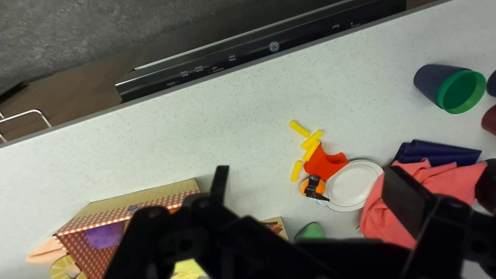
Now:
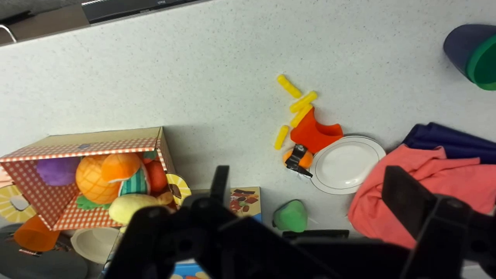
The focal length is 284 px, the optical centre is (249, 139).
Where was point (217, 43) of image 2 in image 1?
[239, 104]
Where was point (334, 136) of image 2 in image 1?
[340, 163]
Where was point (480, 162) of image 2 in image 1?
[457, 165]
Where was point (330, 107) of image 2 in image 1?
[333, 140]
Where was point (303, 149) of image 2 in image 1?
[317, 178]
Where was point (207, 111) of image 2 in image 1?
[232, 159]
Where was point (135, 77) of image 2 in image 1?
[169, 140]
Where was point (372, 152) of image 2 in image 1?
[372, 171]
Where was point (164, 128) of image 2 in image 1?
[196, 179]
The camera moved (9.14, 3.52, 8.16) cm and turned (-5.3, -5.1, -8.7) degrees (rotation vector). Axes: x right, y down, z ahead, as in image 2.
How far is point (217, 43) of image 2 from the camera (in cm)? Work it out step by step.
Same point in image 1: (239, 104)
Lens distortion: small
With the camera's turn undone = (239, 104) rotated by (5.3, 5.1, 8.7) degrees = (272, 78)
Parallax in x = 272 - 217 = 55 px
Pixels from centre = 272 - 249 = 23 px
Depth = (focal length × move right - pixels from centre × move ahead) / parallax = (284 × 9.14 - 23 × 8.16) / 55 = (2595.76 - 187.68) / 55 = 2408.08 / 55 = 43.8 cm
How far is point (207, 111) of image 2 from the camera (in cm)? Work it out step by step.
Same point in image 1: (232, 159)
Lens distortion: small
With the camera's turn undone = (232, 159) rotated by (5.3, 5.1, 8.7) degrees = (256, 132)
Parallax in x = 256 - 207 = 49 px
Pixels from centre = 256 - 249 = 7 px
Depth = (focal length × move right - pixels from centre × move ahead) / parallax = (284 × 9.14 - 7 × 8.16) / 49 = (2595.76 - 57.12) / 49 = 2538.64 / 49 = 51.8 cm
